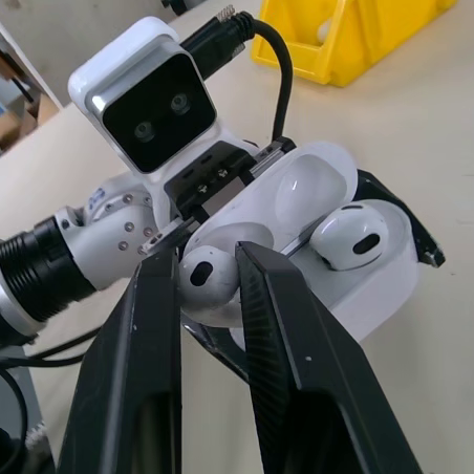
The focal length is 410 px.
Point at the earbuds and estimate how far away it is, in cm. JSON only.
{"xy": [349, 237], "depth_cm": 11.0}
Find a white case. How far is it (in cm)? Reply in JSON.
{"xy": [372, 278], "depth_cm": 11.2}
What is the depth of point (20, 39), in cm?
90.0
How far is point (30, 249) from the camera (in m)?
0.235
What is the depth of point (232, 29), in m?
0.164
